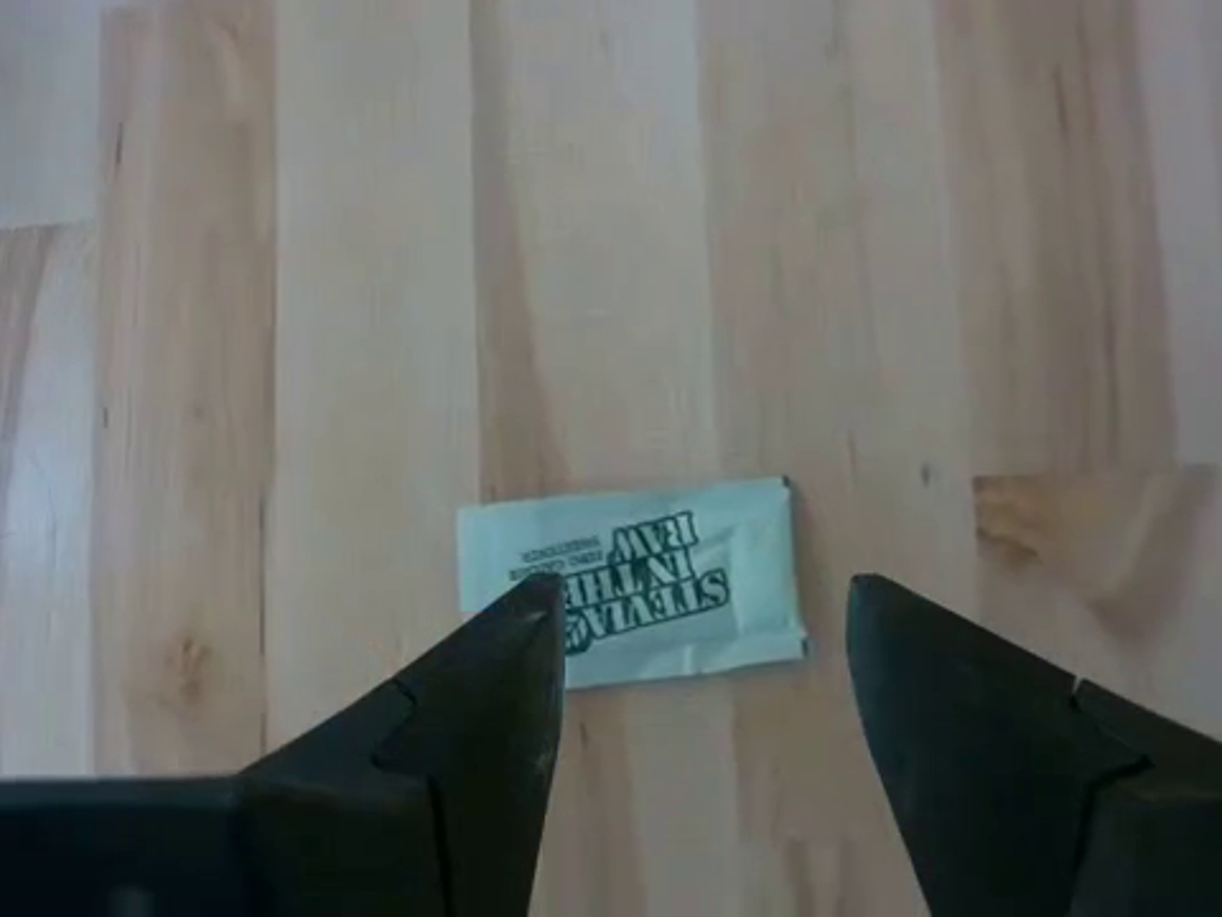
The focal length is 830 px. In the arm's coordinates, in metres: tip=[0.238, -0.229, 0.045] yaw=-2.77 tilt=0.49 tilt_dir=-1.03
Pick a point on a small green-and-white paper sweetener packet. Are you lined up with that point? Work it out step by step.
Small green-and-white paper sweetener packet: at (668, 559)
Spot straight below the gripper: (709, 602)
Gap right in the image ≈ -0.008 m
Gap up in the image ≈ 0.008 m
Image right, in the arm's axes = (cos(yaw), sin(yaw)) = (cos(-2.77), sin(-2.77)) = (-0.932, -0.363)
Image up, in the arm's axes = (-sin(yaw), cos(yaw)) = (0.363, -0.932)
Move = gap right × image right + gap up × image up = -0.008 × (-0.932, -0.363) + 0.008 × (0.363, -0.932) = (0.010, -0.005) m
Goal = tip + move = (0.238, -0.229) + (0.010, -0.005) = (0.248, -0.234) m
Distance to move = √(0.010² + (-0.005)²) = 0.011 m
Lined up (within 0.02 m)? 0.011 < 0.02, so yes
